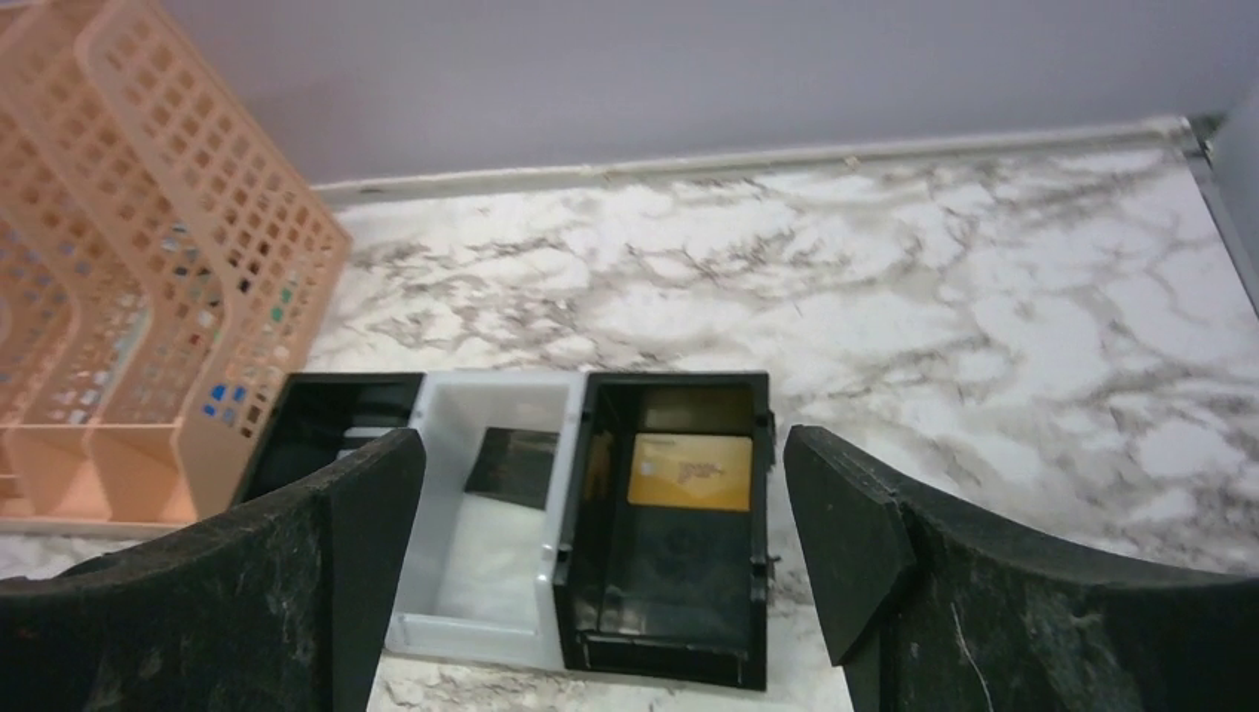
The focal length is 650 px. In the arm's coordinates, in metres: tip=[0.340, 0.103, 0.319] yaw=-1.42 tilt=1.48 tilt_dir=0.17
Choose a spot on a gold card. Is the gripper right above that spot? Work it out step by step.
Gold card: at (691, 472)
Where the gripper would land: (716, 649)
Gap right in the picture ≈ -0.012 m
Gap up in the picture ≈ 0.123 m
Picture right, in the arm's axes = (cos(yaw), sin(yaw)) = (cos(-1.42), sin(-1.42)) = (0.150, -0.989)
Picture up, in the arm's axes = (-sin(yaw), cos(yaw)) = (0.989, 0.150)
Move = gap right · picture right + gap up · picture up = -0.012 · (0.150, -0.989) + 0.123 · (0.989, 0.150) = (0.120, 0.030) m
New position = tip + move = (0.340, 0.103) + (0.120, 0.030) = (0.460, 0.133) m
Distance to move = √(0.120² + 0.030²) = 0.124 m
Lined up (within 0.02 m)? 0.124 ≥ 0.02, so no
